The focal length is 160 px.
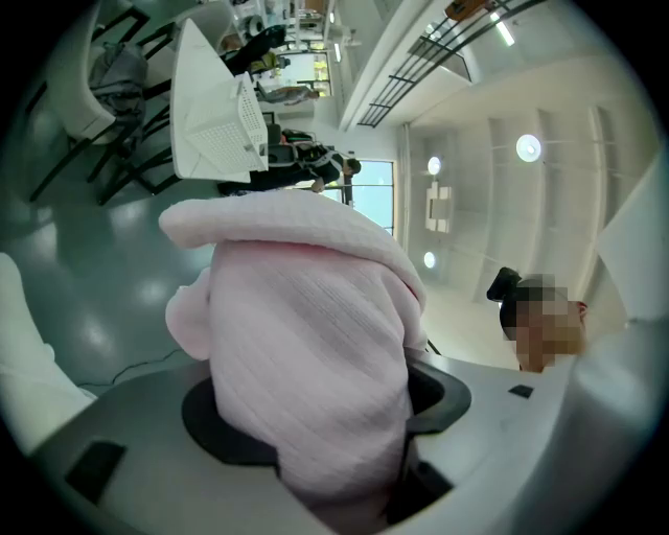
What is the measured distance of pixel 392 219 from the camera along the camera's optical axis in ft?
19.837

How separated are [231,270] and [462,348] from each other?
5.190 meters

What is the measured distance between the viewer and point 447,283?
4.672 meters

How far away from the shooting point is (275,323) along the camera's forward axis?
0.066 m

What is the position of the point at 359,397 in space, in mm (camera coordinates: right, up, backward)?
(11, -56, -56)

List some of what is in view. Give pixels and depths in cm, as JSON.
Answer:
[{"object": "ribbed cloth", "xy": [304, 366], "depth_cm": 5.9}]

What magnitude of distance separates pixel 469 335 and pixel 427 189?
488.2cm

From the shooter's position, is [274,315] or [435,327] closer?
[274,315]

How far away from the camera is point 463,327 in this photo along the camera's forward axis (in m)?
3.591

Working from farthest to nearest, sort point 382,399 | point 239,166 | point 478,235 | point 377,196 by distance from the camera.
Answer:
point 377,196 → point 478,235 → point 239,166 → point 382,399

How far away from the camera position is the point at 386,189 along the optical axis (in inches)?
218.80

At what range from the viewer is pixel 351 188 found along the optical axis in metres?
5.382

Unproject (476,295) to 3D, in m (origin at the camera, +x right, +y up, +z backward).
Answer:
(4.379, -0.833, -3.800)

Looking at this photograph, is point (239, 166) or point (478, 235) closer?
point (239, 166)

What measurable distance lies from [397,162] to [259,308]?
273.31 inches

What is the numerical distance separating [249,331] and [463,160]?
6.220 meters

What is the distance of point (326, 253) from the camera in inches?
3.15

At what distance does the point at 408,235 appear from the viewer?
5637 millimetres
